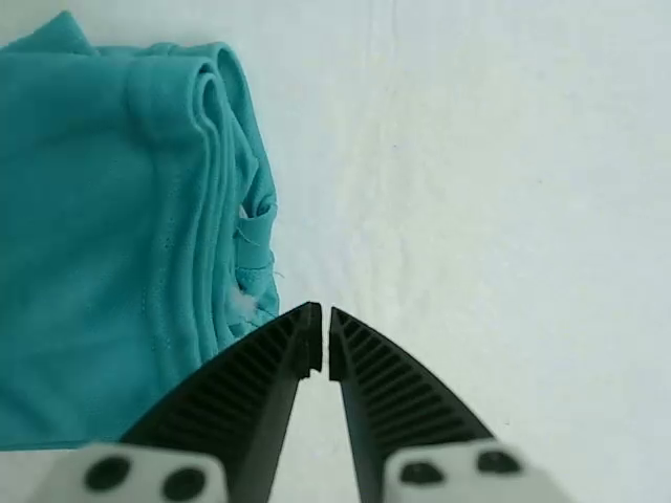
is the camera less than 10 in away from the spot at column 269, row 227 Yes.
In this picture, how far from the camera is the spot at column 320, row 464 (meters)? Approx. 0.200 m.
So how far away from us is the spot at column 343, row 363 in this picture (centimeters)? Approx. 11.3 cm.
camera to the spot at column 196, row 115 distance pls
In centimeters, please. Approx. 13.7 cm.
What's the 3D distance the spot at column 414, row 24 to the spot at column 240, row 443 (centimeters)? Approx. 15.0 cm.
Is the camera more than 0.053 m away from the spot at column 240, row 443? Yes.
